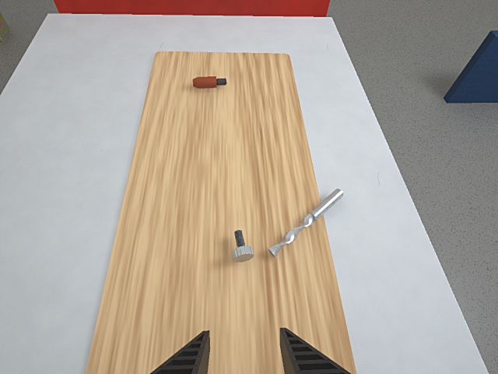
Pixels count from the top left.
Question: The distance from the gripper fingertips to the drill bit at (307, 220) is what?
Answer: Roughly 168 mm

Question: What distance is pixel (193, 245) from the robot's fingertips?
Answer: Roughly 148 mm

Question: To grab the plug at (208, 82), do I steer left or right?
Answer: Left

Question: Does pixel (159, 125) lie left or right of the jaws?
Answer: Left

